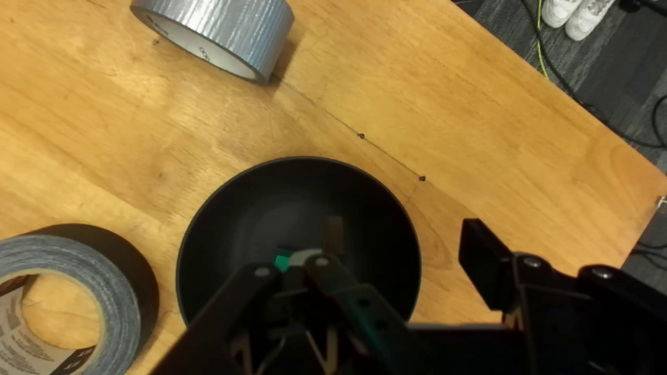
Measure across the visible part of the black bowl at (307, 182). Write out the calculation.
Real span ≈ 16.1 cm
Edge pixels: (182, 241), (416, 236)
Span in the image = √((416 − 182)² + (241 − 236)²) = 234 px
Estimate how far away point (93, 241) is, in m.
0.274
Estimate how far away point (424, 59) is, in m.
0.339
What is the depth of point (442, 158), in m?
0.348
